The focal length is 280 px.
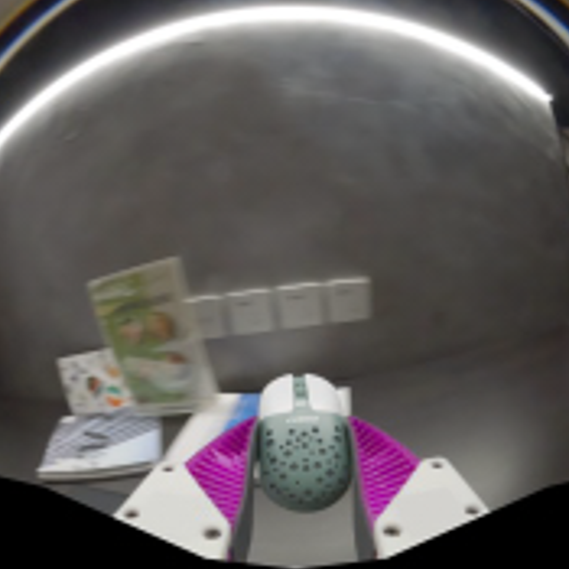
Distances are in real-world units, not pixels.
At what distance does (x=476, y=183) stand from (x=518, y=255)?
0.25m

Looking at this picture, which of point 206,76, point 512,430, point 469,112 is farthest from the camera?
point 469,112

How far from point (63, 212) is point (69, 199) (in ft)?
0.12

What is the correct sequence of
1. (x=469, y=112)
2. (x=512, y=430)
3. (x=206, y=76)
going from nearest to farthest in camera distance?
(x=512, y=430)
(x=206, y=76)
(x=469, y=112)

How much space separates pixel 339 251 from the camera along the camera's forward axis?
1.859ft

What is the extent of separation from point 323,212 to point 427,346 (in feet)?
1.33

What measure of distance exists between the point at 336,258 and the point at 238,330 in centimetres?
24.8

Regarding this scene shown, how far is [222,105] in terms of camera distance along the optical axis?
491mm

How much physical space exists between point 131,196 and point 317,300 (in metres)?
0.45

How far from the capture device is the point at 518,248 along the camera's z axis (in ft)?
1.93

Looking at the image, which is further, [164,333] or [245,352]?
[245,352]

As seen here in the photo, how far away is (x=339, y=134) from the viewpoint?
0.52 metres

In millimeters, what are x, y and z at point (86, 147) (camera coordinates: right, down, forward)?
(-464, -333, 476)

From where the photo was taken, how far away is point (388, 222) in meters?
0.56

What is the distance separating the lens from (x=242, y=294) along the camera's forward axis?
0.57 metres

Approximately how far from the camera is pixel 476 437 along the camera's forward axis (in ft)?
1.16

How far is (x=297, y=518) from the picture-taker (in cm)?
28.1

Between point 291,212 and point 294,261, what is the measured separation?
97mm

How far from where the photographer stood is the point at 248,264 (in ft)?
1.84

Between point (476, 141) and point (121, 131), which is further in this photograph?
point (476, 141)

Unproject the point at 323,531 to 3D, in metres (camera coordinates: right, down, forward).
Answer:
(0.046, 0.311, 0.254)

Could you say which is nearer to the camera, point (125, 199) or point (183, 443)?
point (183, 443)

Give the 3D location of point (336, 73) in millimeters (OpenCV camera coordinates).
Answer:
(106, -473, 487)
